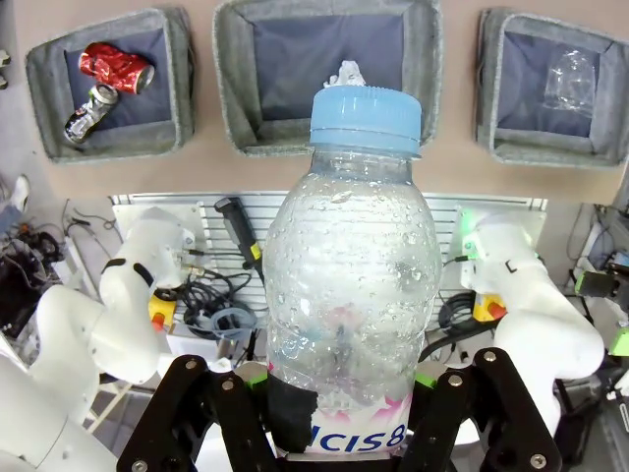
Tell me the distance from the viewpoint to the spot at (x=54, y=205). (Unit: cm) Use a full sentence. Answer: In this image, the depth of the spot at (x=54, y=205) is roughly 169.5 cm.
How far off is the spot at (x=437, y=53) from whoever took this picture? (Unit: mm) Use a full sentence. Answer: Relative to the camera, the spot at (x=437, y=53) sits at a depth of 390 mm.
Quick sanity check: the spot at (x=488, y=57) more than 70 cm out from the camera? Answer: nope
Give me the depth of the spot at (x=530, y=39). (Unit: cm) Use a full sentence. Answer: From the lens, the spot at (x=530, y=39) is about 41.0 cm away.
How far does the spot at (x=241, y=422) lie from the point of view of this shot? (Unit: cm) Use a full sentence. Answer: The spot at (x=241, y=422) sits 8.8 cm from the camera.
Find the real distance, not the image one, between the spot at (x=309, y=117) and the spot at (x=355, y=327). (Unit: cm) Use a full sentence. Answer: The vector from the spot at (x=309, y=117) to the spot at (x=355, y=327) has a length of 47.7 cm.
